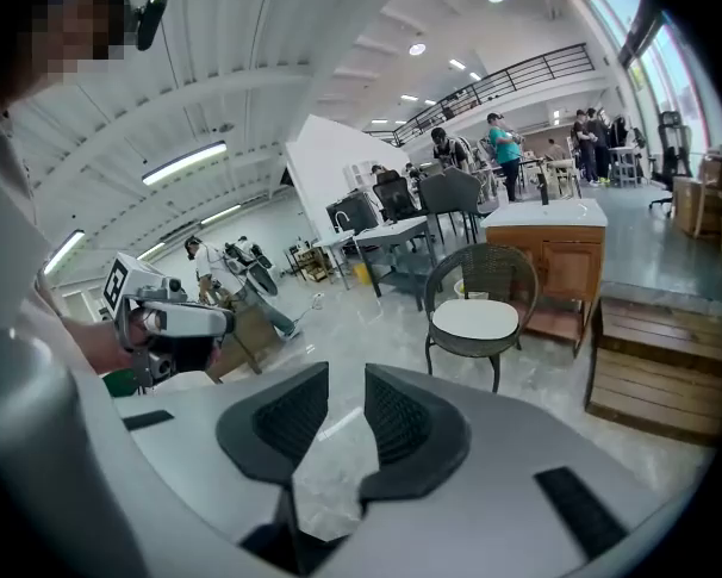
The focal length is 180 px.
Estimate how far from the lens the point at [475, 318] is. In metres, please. 0.80 meters
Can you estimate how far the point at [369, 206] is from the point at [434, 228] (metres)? 1.38 meters
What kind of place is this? It is a large indoor workspace with a high white ceiling and a shiny floor.
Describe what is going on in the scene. Several people are standing and working around a big, bright room with desks and equipment. A woven chair with a pale round seat stands near a wooden cabinet with a white top, and wooden steps lead up to a raised floor on the right. A gripper with two dark jaws fills the foreground, and another device is being held on the left.
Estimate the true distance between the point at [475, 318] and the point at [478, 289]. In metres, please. 0.21 meters
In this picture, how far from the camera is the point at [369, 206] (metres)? 2.96 meters
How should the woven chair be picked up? Grip it firmly by the frame.
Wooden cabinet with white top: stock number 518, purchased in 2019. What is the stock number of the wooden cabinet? The wooden cabinet's stock number is 518.
